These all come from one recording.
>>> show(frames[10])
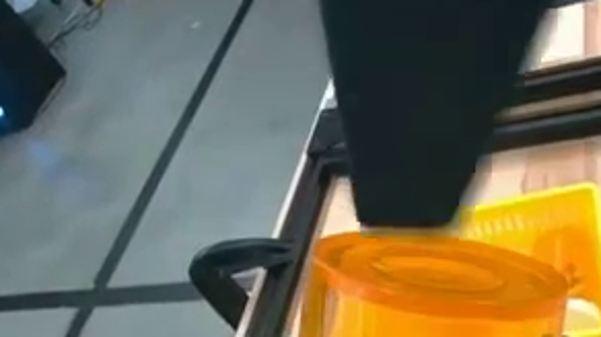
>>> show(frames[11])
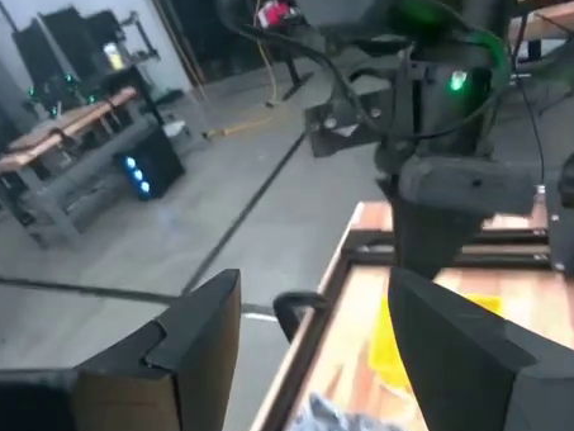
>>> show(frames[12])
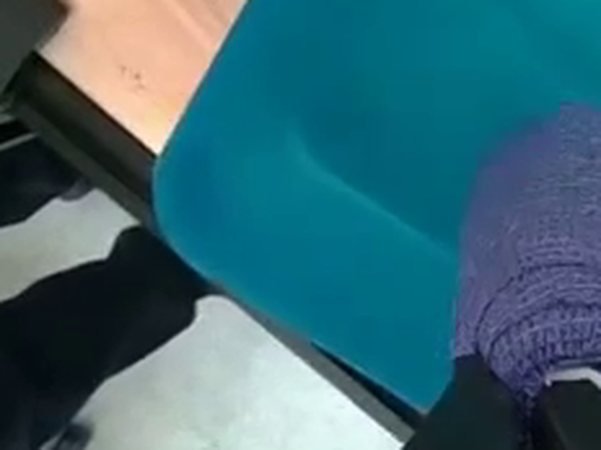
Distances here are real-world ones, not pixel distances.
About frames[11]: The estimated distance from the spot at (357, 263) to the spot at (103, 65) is 426.7 cm.
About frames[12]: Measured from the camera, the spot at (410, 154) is 23.4 cm away.
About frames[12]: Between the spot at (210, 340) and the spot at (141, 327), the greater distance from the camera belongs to the spot at (210, 340).
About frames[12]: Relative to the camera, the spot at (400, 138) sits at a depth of 23.4 cm.
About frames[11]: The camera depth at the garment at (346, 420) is 44.4 cm.
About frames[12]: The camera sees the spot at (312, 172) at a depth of 24.2 cm.
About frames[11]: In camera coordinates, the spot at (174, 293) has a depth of 240.2 cm.
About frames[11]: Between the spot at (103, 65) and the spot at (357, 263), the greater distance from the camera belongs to the spot at (103, 65).
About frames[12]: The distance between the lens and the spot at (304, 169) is 24.1 cm.
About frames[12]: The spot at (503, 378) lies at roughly 9.5 cm from the camera.
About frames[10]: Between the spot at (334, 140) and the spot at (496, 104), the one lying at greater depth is the spot at (334, 140).
